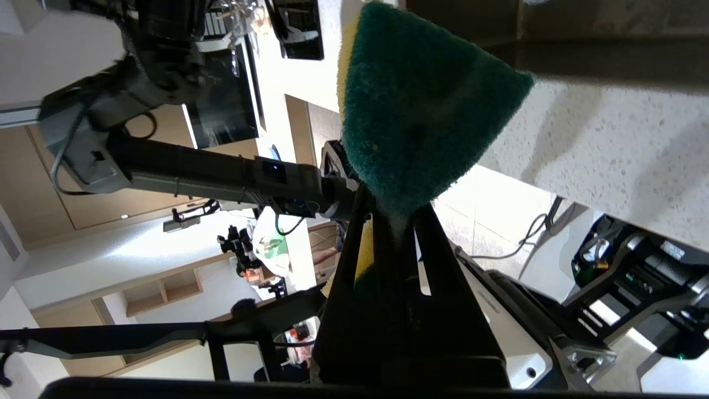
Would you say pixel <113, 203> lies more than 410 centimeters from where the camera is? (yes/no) No.
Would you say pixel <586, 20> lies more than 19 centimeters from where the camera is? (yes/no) Yes.
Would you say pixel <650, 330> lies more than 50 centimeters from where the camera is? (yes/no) Yes.
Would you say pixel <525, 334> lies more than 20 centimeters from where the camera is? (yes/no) Yes.
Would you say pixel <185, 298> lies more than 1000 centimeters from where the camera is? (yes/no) No.
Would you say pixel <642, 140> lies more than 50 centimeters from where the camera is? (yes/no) No.
